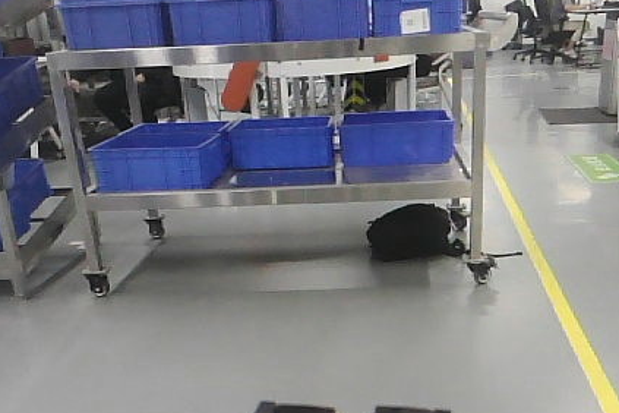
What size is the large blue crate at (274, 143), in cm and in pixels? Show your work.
Physical size ≈ 40.5 cm
Edges: (232, 145), (333, 142)
Apparent size = √((333 − 232)² + (145 − 142)²) = 101 px
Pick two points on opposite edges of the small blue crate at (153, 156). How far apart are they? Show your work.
Physical size ≈ 51.0 cm
Edges: (93, 159), (229, 154)
Apparent size = √((229 − 93)² + (159 − 154)²) = 136 px
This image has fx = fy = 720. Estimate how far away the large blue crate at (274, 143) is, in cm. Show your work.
Distance from the camera = focal length × physical size ÷ apparent size = 720 × 40.5 ÷ 101 = 288.7 cm
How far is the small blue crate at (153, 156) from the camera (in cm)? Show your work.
Distance from the camera = focal length × physical size ÷ apparent size = 720 × 51.0 ÷ 136 = 270.0 cm
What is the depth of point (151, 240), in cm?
327.5
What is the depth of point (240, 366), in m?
2.15
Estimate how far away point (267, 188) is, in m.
2.61
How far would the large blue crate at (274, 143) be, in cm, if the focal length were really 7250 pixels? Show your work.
Distance from the camera = focal length × physical size ÷ apparent size = 7250 × 40.5 ÷ 101 = 2907.2 cm
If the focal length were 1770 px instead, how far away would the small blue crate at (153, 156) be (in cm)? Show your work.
Distance from the camera = focal length × physical size ÷ apparent size = 1770 × 51.0 ÷ 136 = 663.8 cm
